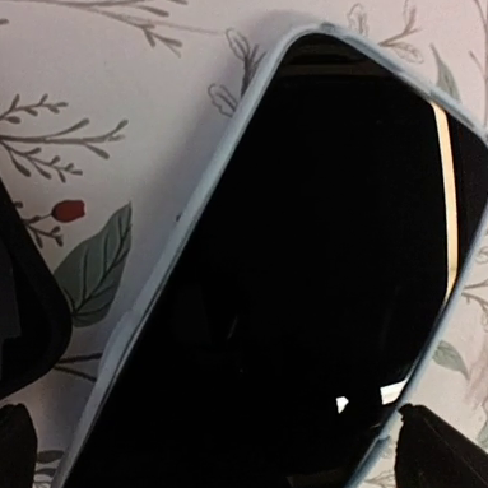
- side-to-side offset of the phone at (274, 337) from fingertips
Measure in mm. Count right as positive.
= +14
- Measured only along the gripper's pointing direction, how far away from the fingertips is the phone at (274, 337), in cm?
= 1.4
